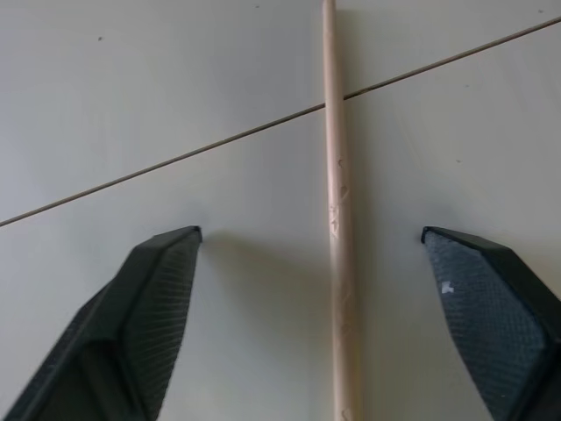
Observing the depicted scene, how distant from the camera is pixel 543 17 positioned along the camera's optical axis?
0.387 ft

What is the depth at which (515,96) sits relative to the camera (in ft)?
0.367

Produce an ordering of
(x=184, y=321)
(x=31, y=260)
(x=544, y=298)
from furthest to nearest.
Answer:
(x=31, y=260) > (x=184, y=321) > (x=544, y=298)

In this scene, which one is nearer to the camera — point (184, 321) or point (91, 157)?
point (184, 321)

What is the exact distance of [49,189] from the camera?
0.113 metres

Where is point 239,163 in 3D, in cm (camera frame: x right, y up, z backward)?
(-1.3, 1.6, -11.0)

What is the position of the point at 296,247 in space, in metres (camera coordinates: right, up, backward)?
(0.005, -0.010, -0.101)

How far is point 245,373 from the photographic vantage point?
0.093 meters

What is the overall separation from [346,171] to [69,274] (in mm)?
91

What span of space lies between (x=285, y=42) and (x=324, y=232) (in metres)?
0.068

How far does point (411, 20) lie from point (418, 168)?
55 mm

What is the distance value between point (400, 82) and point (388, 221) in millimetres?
48

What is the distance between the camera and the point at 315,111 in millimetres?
114

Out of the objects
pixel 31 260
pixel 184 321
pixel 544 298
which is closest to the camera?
pixel 544 298

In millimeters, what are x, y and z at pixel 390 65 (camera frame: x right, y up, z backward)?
(37, 50, -116)

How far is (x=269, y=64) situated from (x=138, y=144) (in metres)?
0.051

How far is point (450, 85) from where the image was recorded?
0.114m

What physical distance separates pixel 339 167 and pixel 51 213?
9.4 cm

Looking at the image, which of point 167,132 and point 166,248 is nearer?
point 166,248

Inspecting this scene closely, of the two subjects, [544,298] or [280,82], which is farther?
[280,82]

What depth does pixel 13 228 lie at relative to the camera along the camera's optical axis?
0.111 metres

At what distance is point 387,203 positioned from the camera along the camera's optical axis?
0.104 metres

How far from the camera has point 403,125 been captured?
110 mm
